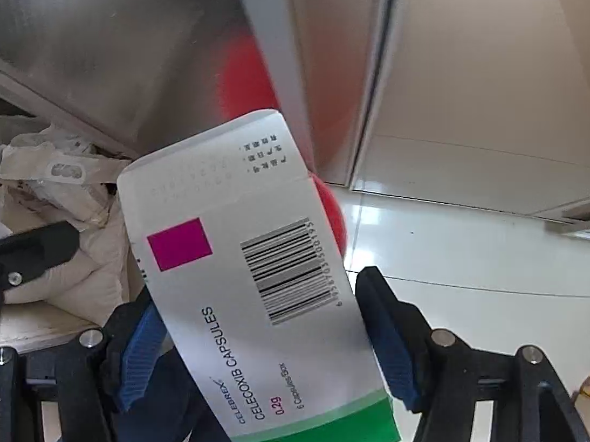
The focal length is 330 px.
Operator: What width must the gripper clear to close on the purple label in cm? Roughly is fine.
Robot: The purple label: about 1 cm.
